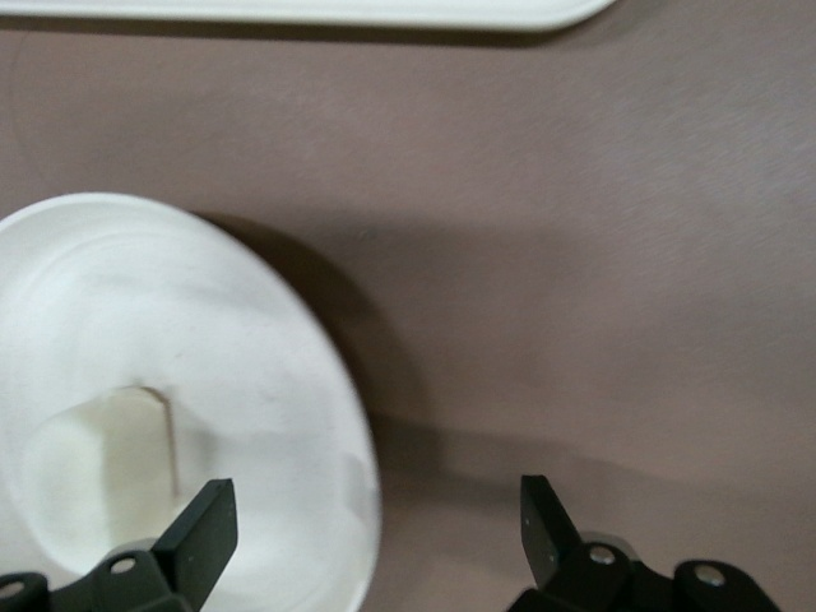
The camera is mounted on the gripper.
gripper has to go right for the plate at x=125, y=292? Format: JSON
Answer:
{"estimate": false}
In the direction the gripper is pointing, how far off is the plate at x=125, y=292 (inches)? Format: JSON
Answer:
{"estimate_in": 1.6}
